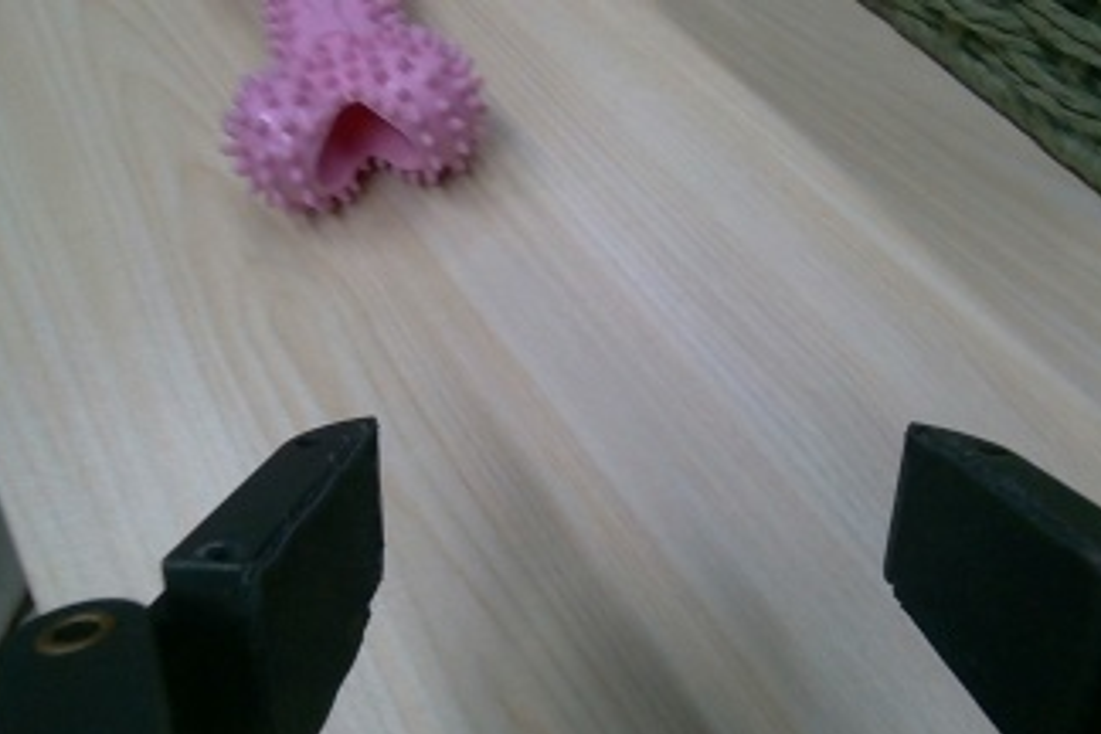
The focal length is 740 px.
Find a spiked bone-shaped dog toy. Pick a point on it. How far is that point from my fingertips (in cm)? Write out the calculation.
Where the fingertips would meet: pixel (621, 450), depth ≈ 11.2 cm
Spiked bone-shaped dog toy: pixel (361, 103), depth ≈ 16.6 cm
Ahead = object depth - fingertip depth = 16.6 - 11.2 = 5.4 cm
Right of the fingertips ≈ -5.4 cm
Down from the fingertips ≈ -7.5 cm
Distance = sqrt(ahead^2 + right^2 + down^2) = sqrt(5.4^2 + (-5.4)^2 + (-7.5)^2) = 10.7 cm
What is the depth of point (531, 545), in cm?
14.4
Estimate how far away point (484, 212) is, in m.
0.18
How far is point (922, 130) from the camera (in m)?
0.18
